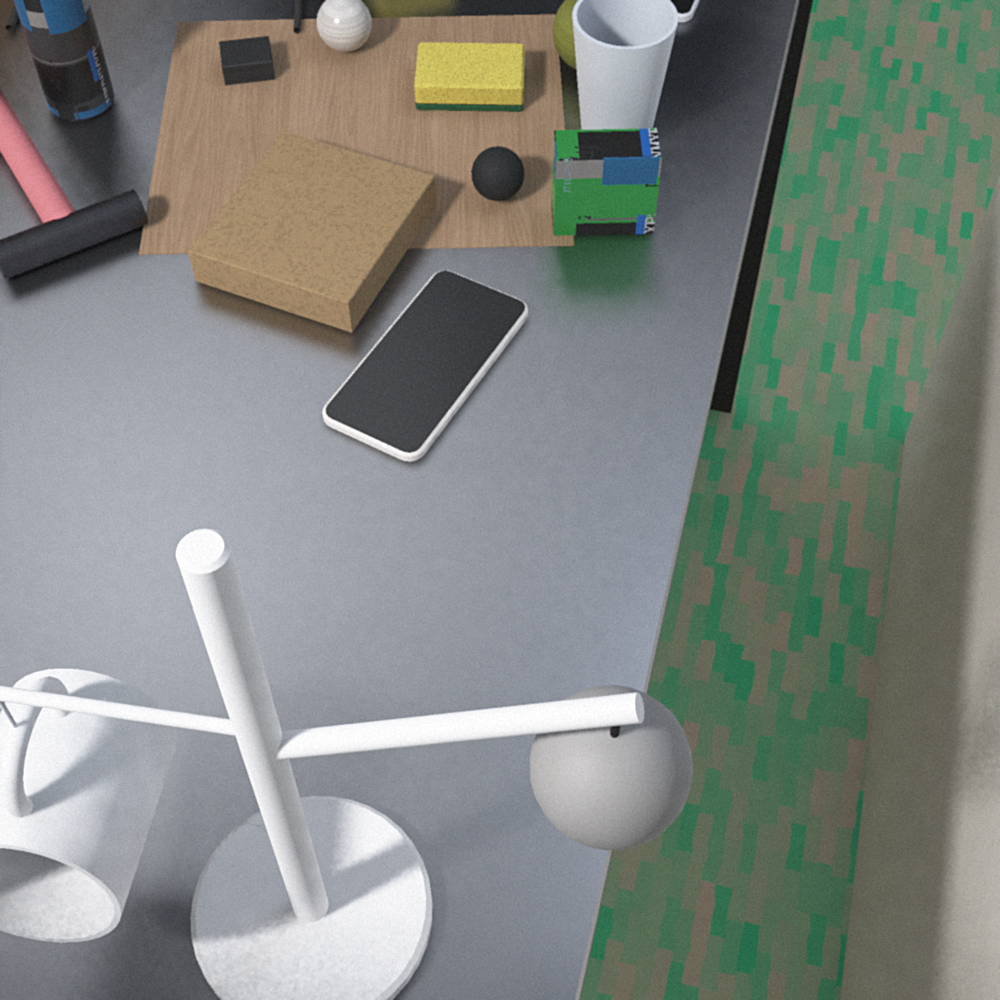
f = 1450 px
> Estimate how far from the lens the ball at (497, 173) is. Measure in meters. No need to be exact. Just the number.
1.06
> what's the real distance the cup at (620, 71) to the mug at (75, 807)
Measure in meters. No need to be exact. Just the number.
0.66
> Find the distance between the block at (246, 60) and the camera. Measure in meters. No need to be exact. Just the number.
1.16
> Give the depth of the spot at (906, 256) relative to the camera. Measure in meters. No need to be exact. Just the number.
2.33
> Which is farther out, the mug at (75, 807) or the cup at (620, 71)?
cup
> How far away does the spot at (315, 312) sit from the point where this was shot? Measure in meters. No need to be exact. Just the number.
1.01
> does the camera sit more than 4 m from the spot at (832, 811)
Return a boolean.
false
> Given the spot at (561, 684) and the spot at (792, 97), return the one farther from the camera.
spot at (792, 97)
